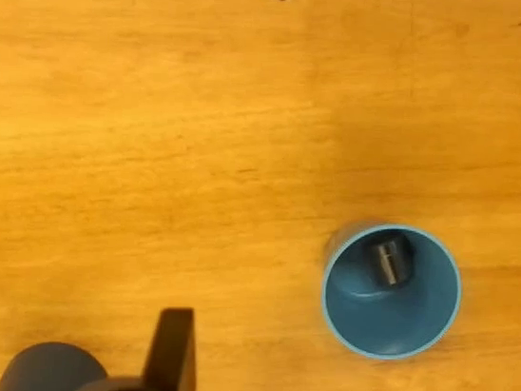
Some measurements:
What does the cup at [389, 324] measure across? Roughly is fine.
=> 90 mm
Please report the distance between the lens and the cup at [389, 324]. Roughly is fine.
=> 432 mm
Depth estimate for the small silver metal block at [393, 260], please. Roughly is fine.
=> 449 mm
